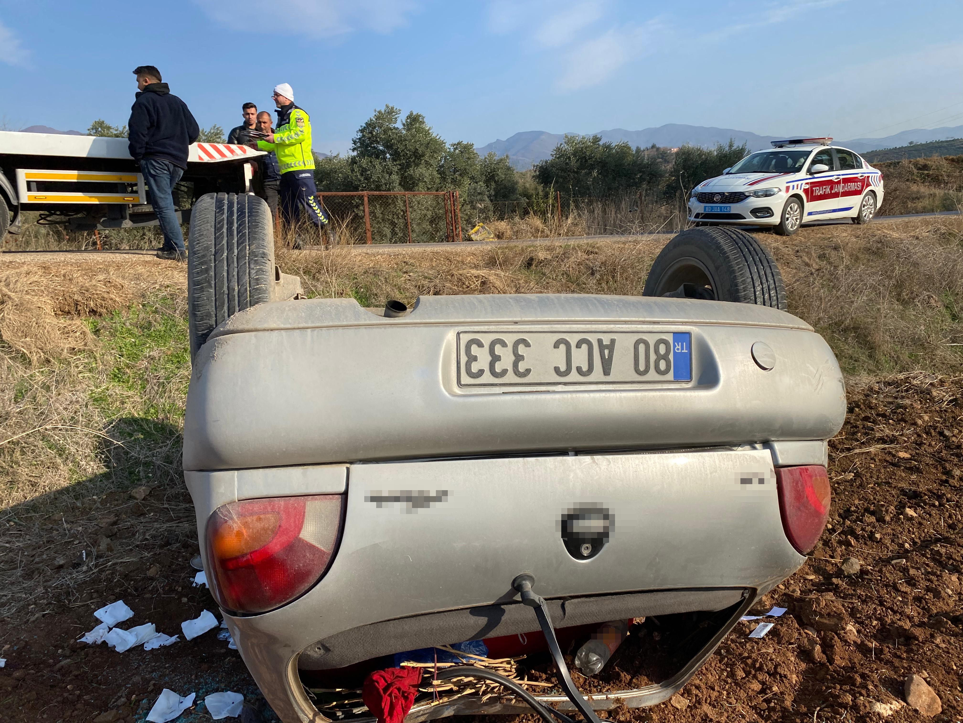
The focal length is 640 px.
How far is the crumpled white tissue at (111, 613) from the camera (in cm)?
278.7
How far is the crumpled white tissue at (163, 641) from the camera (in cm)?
261.1
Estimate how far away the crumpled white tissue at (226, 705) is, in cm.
220.9
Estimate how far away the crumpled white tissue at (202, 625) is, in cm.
267.4
